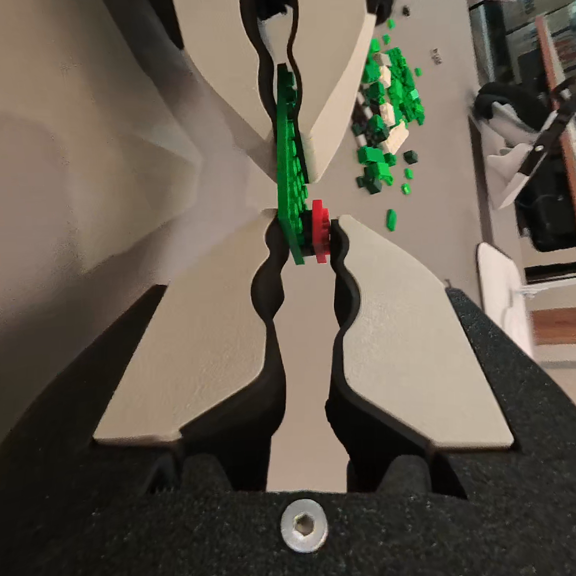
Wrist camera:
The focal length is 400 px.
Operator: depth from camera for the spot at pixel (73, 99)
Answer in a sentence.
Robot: The range from the camera to the spot at pixel (73, 99) is 136 mm.
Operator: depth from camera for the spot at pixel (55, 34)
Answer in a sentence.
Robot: The range from the camera to the spot at pixel (55, 34) is 134 mm.
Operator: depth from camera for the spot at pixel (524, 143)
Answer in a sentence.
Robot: The range from the camera to the spot at pixel (524, 143) is 498 mm.
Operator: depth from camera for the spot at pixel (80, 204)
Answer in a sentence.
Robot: The range from the camera to the spot at pixel (80, 204) is 135 mm.
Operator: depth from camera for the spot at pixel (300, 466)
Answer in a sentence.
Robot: The range from the camera to the spot at pixel (300, 466) is 196 mm.
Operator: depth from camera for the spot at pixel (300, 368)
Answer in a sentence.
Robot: The range from the camera to the spot at pixel (300, 368) is 204 mm.
